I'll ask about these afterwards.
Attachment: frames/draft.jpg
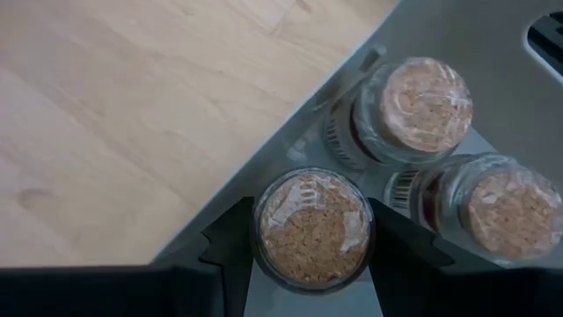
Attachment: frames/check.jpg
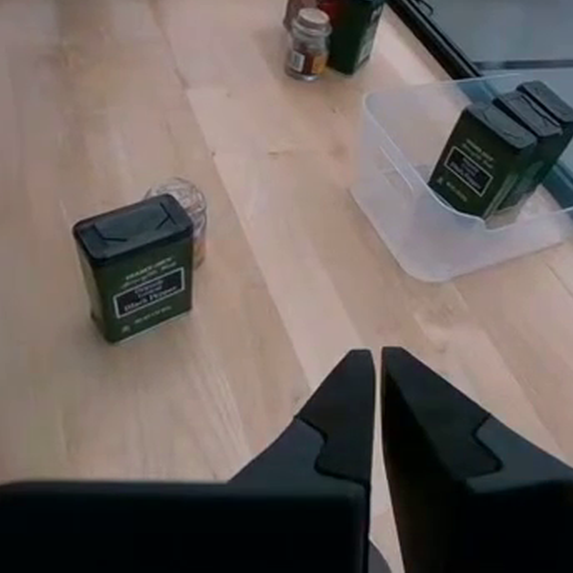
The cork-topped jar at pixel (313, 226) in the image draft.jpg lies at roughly 0.081 metres from the camera.
